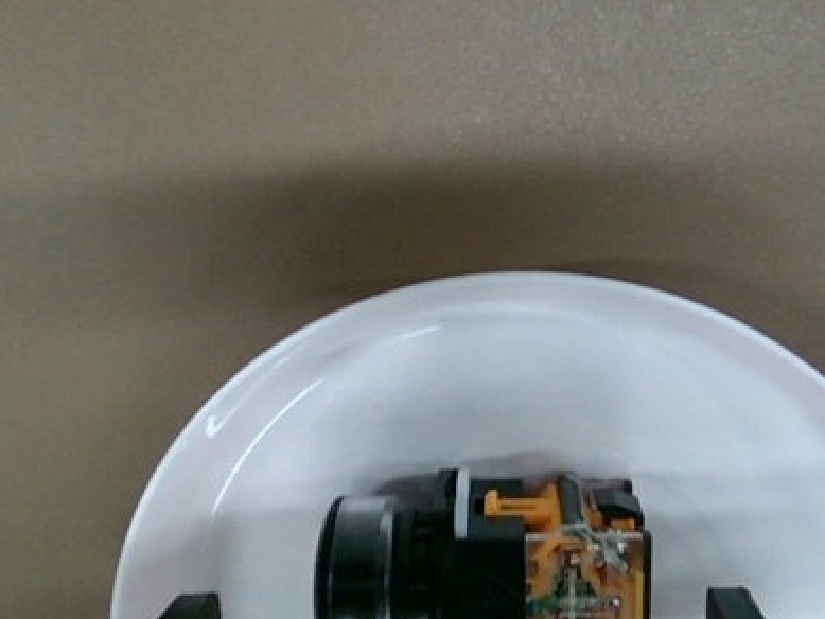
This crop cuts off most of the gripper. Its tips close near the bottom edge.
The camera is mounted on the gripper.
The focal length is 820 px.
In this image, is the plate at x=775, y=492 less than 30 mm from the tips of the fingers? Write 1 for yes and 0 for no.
0
